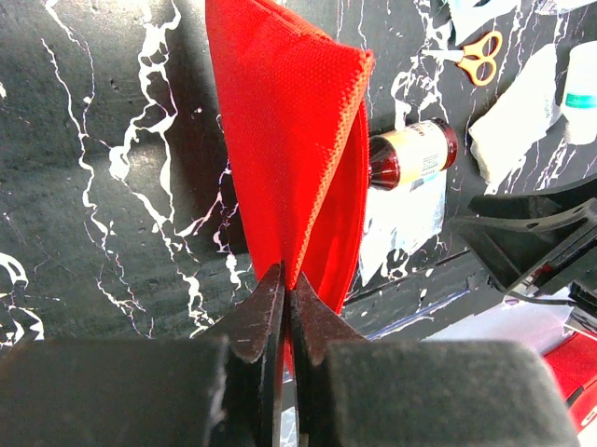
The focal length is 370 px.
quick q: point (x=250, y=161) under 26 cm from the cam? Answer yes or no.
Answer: yes
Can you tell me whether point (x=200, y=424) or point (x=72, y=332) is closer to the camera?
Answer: point (x=200, y=424)
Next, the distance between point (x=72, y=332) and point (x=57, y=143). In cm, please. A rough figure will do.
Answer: around 13 cm
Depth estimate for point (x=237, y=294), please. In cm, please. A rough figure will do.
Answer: around 30 cm
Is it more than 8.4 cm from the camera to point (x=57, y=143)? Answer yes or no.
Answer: yes
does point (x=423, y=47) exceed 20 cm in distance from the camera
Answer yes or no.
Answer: yes
